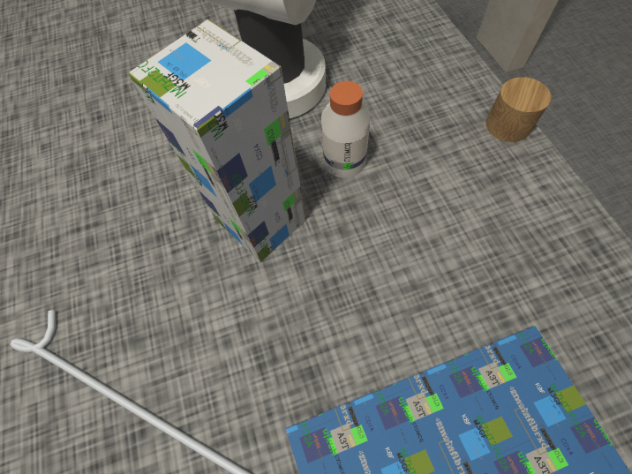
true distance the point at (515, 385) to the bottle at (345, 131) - 10.5 in.
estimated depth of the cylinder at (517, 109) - 15.8 in.
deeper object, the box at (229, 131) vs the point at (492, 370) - The point at (492, 370).
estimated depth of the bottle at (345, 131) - 14.4 in.
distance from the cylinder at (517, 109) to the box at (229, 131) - 12.5 in.
